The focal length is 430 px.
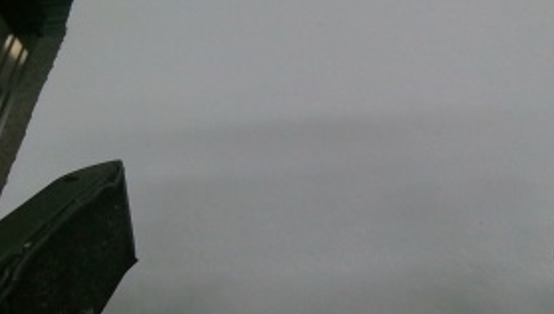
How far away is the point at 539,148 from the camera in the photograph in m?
0.146

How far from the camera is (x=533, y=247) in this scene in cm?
12.6

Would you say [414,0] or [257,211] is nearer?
[257,211]

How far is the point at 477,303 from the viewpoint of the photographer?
0.391 feet

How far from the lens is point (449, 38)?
18.1 centimetres

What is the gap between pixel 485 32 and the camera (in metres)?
0.181

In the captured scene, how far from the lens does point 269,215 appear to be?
0.143 m

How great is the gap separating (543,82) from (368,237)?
96 mm

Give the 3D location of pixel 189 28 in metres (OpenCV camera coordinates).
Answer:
(-0.040, -0.059, 0.203)

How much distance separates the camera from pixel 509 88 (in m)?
0.162

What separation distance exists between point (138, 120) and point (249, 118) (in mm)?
45

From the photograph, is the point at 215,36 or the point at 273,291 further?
the point at 215,36

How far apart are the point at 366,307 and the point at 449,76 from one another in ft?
0.324

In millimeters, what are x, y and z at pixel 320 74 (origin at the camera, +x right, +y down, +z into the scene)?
(18, -34, 177)

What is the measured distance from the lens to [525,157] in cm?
14.4

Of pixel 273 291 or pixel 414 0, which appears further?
pixel 414 0

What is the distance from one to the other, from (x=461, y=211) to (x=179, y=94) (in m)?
0.117

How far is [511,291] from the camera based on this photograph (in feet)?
0.393

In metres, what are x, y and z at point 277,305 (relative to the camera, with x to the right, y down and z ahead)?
(0.000, 0.044, 0.126)

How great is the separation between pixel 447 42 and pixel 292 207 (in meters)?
0.101

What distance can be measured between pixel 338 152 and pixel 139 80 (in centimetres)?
9.1
